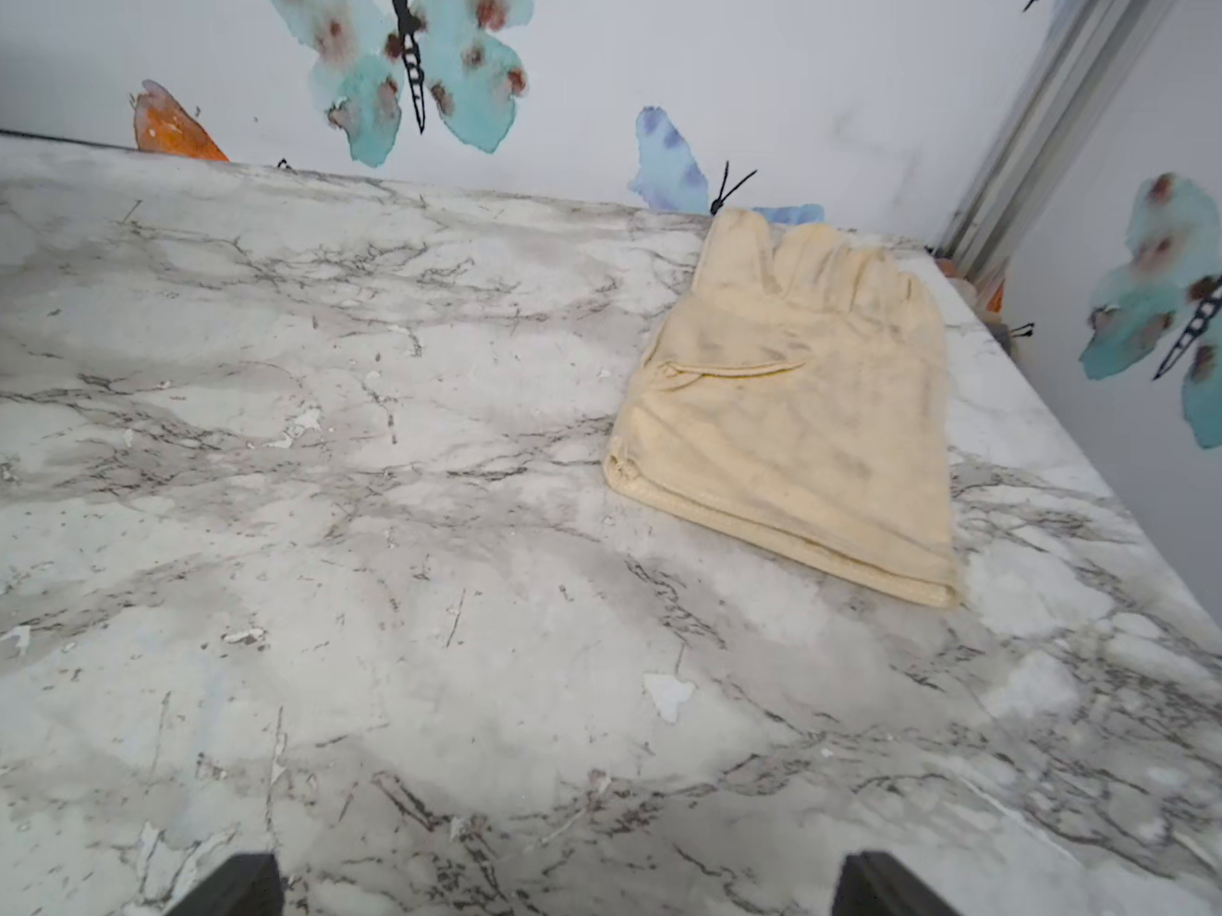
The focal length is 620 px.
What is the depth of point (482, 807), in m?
0.163
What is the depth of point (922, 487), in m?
0.246
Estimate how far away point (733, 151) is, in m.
0.381
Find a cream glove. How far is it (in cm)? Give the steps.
Pixel: (803, 412)
Endpoints: (659, 329), (946, 438)
Apparent size = √((946 - 659)² + (438 - 329)²) = 307 px
Real size ≈ 13.1 cm
Distance from the camera = focal length × real size / apparent size = 620 × 13.1 / 307 = 26.5 cm
